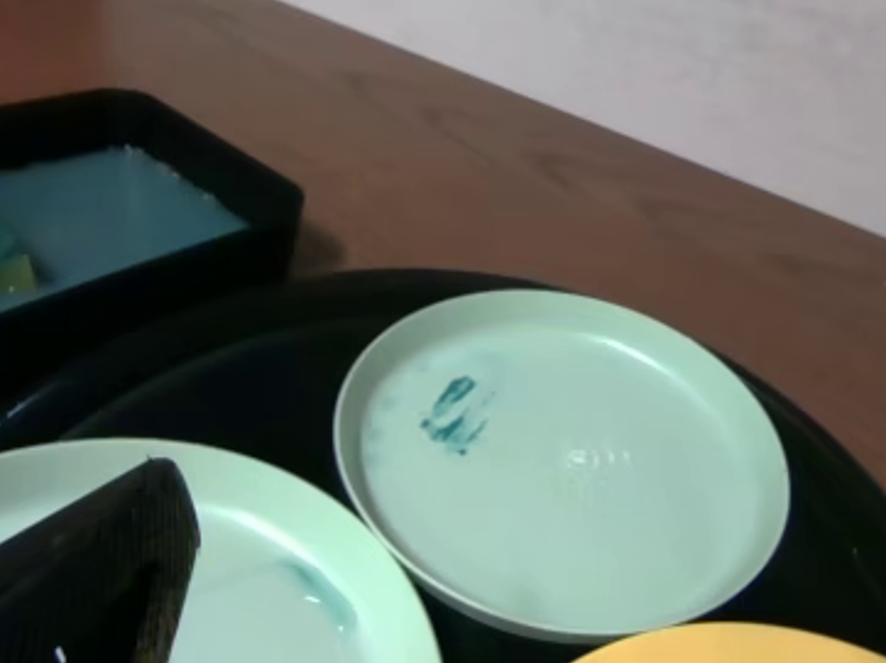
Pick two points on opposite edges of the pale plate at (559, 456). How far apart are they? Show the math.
Real span ≈ 18.3 cm
Opposite edges: (355, 363), (763, 567)
Span in pixels = √((763 − 355)² + (567 − 363)²) = 456 px
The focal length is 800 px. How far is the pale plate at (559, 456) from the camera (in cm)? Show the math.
Depth = focal length × real span ÷ span in pixels = 800 × 18.3 ÷ 456 = 32.1 cm
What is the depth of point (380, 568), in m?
0.259
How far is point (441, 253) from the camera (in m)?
0.467
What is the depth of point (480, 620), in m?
0.263
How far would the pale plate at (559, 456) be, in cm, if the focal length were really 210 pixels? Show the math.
Depth = focal length × real span ÷ span in pixels = 210 × 18.3 ÷ 456 = 8.4 cm
